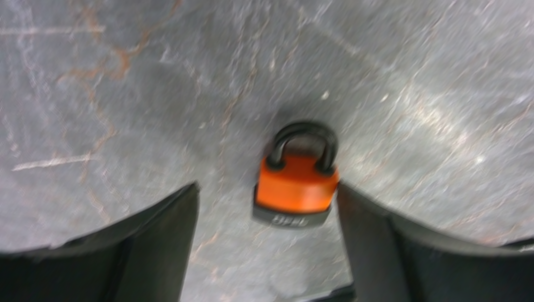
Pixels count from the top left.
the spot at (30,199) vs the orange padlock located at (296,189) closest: The orange padlock located at (296,189).
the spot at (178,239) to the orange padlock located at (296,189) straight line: 2.5 inches.
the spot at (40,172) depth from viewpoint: 7.2 inches.
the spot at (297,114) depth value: 5.1 inches.
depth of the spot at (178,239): 4.4 inches.
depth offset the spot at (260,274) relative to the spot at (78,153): 6.1 inches.
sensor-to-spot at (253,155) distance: 6.1 inches.
